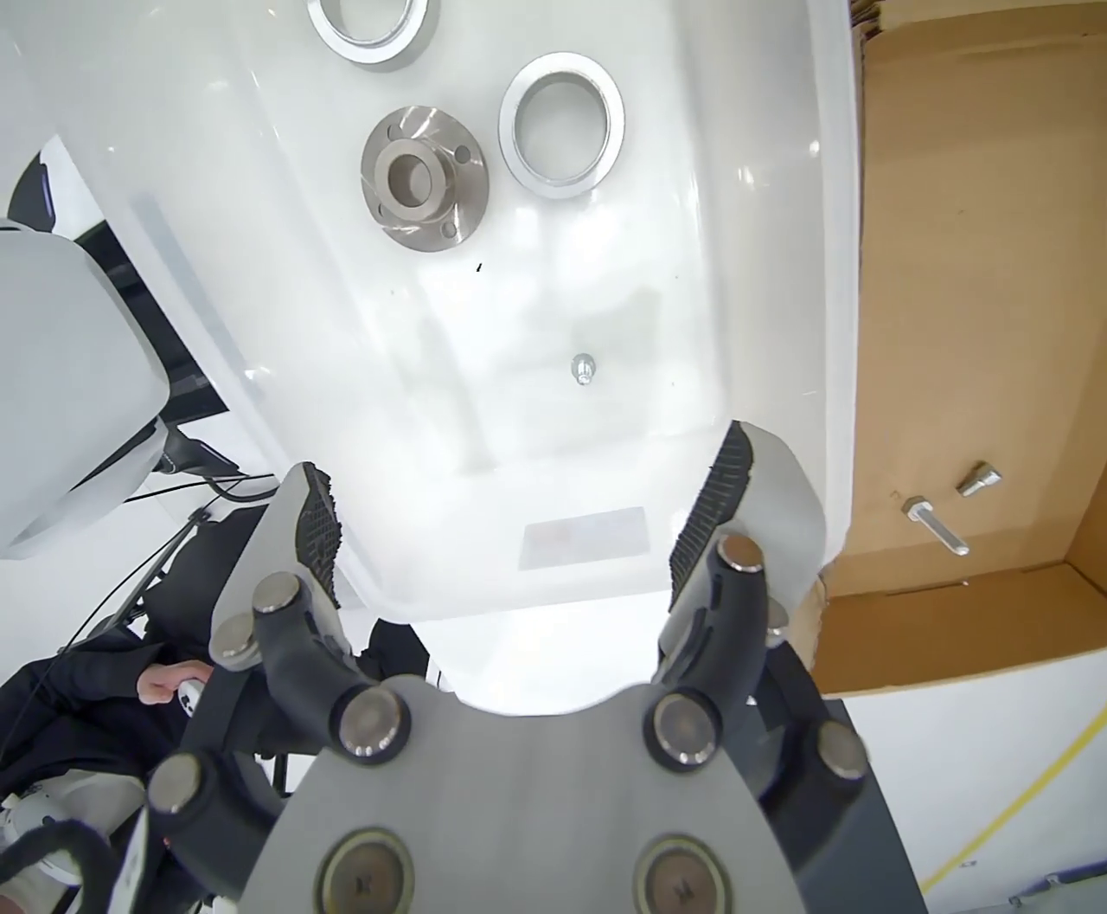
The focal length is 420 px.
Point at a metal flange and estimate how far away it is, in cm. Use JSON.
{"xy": [424, 177], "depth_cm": 16.7}
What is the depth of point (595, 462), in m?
0.249
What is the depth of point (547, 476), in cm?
25.7
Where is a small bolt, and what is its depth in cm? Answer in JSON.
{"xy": [585, 370], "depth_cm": 21.3}
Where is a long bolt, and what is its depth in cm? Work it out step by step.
Position in the image: (934, 525)
Endpoints: (907, 498), (965, 556)
Span in the image = √((965 - 907)² + (556 - 498)²) = 82 px
Actual span ≈ 4.3 cm
Distance = focal length × actual span / span in the image = 420 × 4.3 / 82 = 22.0 cm
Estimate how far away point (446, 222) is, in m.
0.185
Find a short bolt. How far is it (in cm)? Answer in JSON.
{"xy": [977, 479], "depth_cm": 21.6}
